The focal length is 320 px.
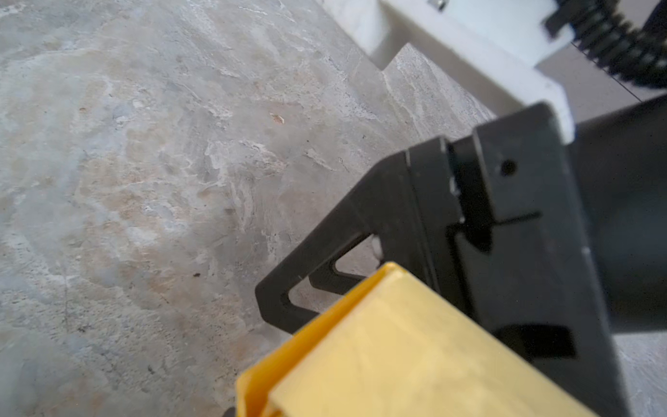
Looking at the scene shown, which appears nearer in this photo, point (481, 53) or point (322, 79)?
point (481, 53)

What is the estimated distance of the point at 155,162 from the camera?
179 millimetres

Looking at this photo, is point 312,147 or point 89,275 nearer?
point 89,275

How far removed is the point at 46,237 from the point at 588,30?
0.212 meters

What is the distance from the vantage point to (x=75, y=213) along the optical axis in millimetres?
144

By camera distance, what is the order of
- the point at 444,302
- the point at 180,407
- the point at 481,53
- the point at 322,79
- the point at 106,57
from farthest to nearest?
1. the point at 322,79
2. the point at 106,57
3. the point at 180,407
4. the point at 481,53
5. the point at 444,302

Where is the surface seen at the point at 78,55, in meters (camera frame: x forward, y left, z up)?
(0.195, 0.165, 0.093)

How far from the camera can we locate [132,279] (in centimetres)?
14.0

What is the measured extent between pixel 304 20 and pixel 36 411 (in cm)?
34.1

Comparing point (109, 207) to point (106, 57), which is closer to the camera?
point (109, 207)

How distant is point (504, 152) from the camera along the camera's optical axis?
71 millimetres

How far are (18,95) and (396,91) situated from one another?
11.38 inches

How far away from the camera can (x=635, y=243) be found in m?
0.079

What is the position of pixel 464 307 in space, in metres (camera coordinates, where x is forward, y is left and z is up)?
(0.077, -0.029, -0.022)

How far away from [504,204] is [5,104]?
236 mm

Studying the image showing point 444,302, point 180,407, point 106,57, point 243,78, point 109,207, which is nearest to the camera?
point 444,302

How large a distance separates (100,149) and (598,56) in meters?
0.213

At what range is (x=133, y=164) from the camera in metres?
0.171

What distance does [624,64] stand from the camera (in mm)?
102

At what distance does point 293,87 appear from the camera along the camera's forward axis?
26.9 centimetres

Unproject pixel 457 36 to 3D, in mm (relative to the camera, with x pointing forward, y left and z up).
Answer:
(97, -32, 43)

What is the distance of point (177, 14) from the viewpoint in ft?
0.842

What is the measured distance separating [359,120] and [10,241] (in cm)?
24.1
